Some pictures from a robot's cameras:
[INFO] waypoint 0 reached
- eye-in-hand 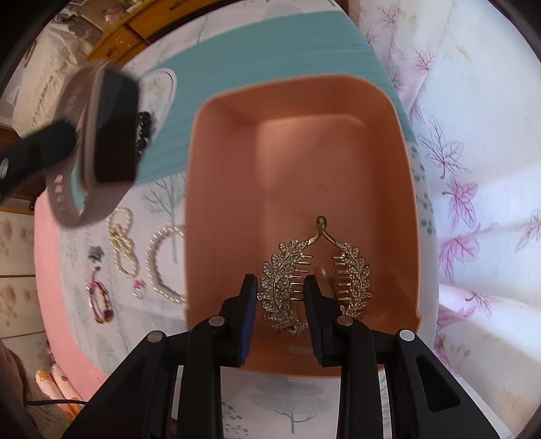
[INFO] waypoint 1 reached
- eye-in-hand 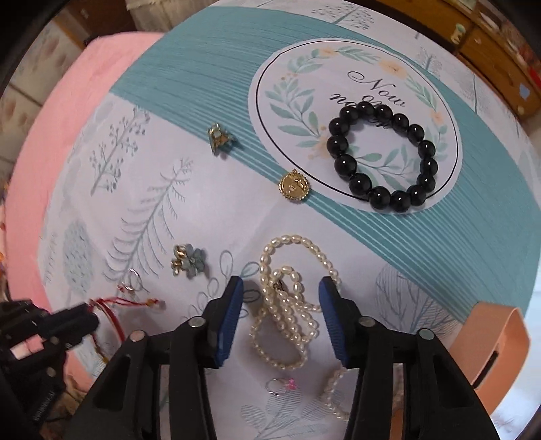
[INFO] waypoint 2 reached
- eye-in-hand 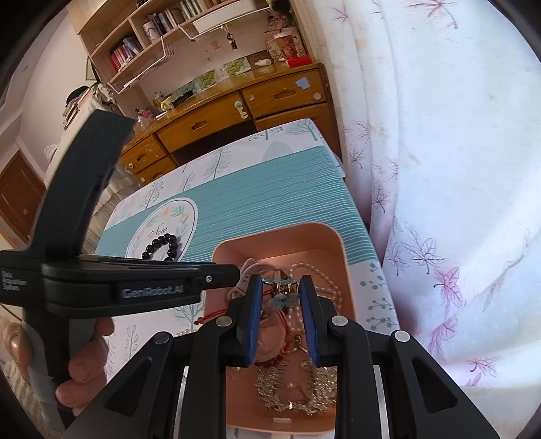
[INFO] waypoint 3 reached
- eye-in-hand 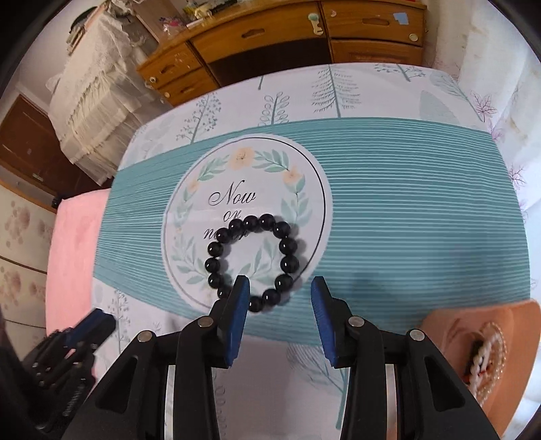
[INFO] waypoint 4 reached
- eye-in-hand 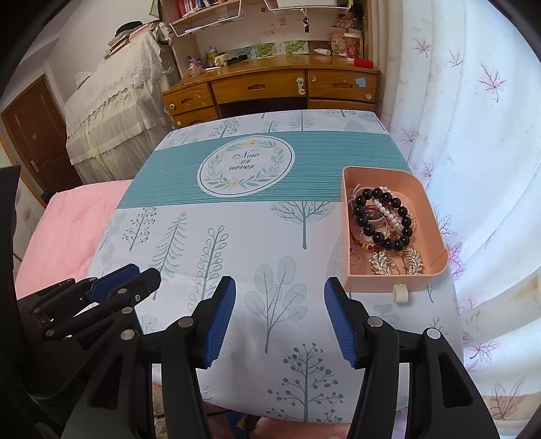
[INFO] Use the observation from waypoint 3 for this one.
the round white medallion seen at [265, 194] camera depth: 20.1 cm.
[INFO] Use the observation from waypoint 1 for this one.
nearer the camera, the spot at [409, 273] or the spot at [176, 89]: The spot at [409, 273].
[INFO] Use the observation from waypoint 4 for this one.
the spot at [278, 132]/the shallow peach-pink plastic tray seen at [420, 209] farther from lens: The spot at [278, 132].
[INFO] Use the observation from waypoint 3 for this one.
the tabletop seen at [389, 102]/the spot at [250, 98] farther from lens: The spot at [250, 98].
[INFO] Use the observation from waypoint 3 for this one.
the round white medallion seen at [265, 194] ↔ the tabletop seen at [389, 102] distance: 19.3 cm.
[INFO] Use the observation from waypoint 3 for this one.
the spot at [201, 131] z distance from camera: 26.9 cm.
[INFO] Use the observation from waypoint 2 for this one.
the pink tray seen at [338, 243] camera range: 18.1 cm.
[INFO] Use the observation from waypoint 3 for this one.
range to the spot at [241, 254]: 19.1 cm.
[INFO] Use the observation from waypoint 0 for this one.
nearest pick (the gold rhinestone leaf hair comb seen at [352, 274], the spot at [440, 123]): The gold rhinestone leaf hair comb seen at [352, 274].
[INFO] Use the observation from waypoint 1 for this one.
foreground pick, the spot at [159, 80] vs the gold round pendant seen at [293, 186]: The gold round pendant seen at [293, 186].
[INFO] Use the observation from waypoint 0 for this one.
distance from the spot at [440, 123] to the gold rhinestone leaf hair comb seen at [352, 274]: 26.0 cm.
